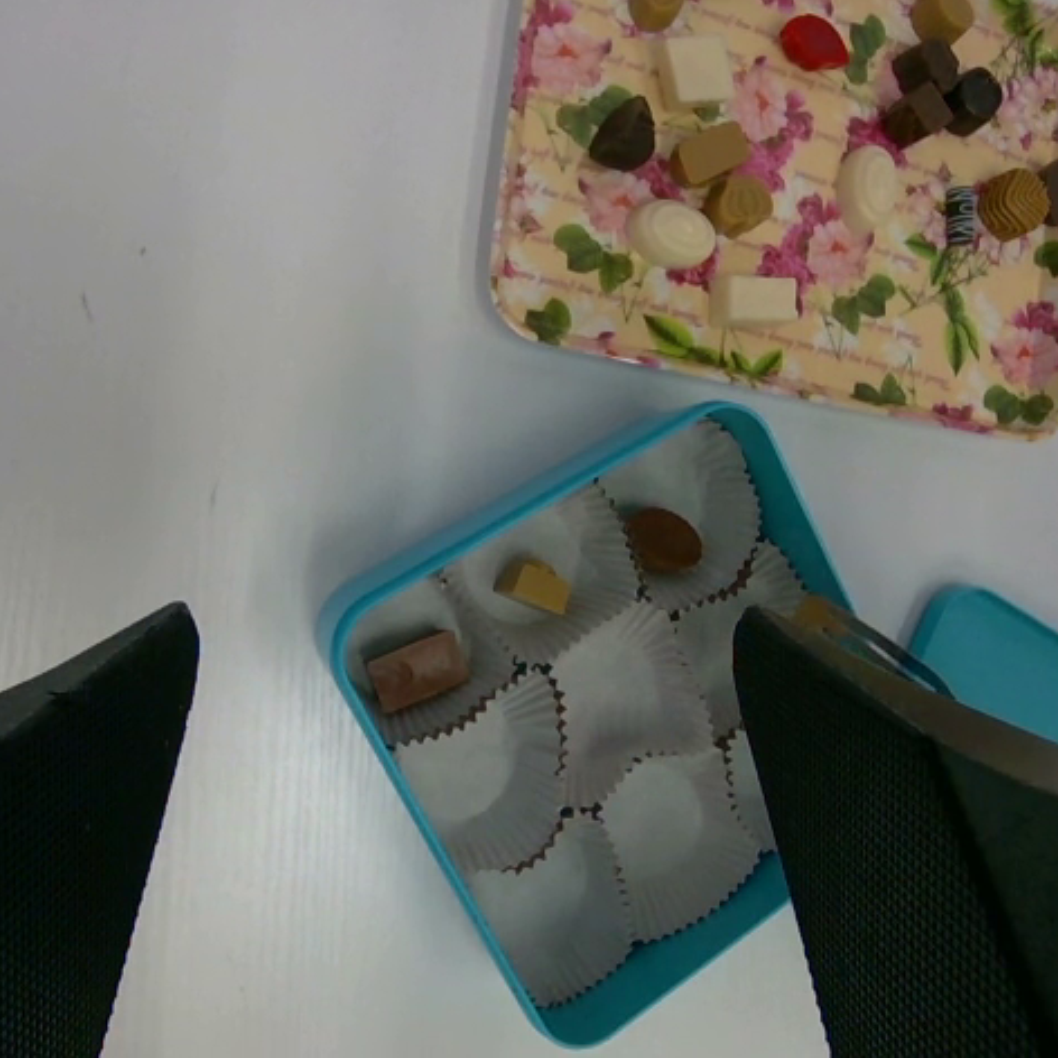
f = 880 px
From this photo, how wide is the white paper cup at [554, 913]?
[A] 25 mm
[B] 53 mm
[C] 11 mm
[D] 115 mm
B
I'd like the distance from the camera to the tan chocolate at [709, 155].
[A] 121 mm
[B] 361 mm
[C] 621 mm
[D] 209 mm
B
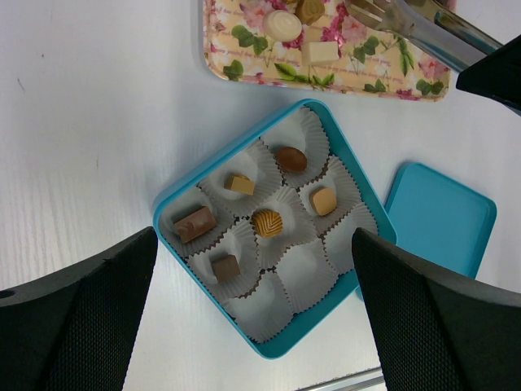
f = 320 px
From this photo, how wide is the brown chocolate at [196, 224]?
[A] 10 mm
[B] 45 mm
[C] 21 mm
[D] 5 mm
C
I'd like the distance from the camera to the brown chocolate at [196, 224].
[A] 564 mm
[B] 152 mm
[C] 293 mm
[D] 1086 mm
C
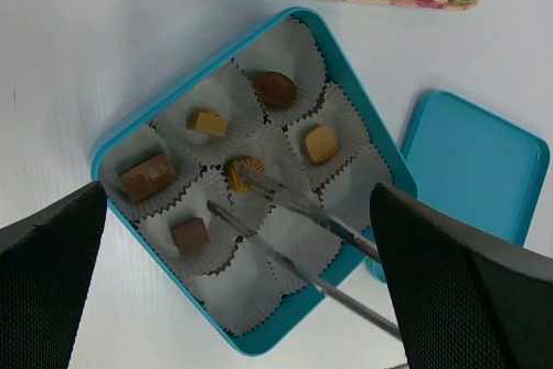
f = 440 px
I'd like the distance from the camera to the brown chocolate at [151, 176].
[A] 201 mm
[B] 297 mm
B
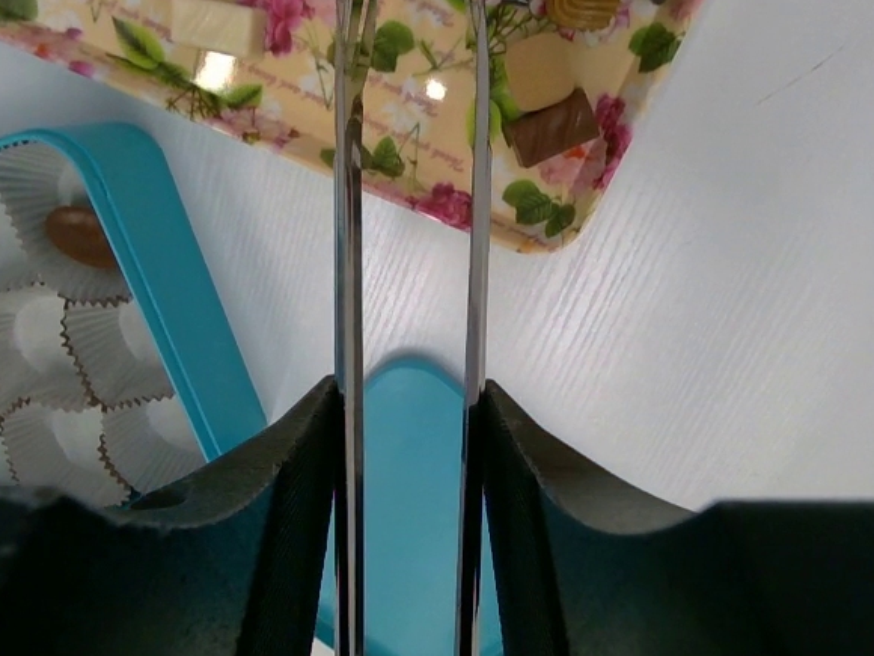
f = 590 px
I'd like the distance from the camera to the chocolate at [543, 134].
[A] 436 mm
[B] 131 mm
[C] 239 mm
C
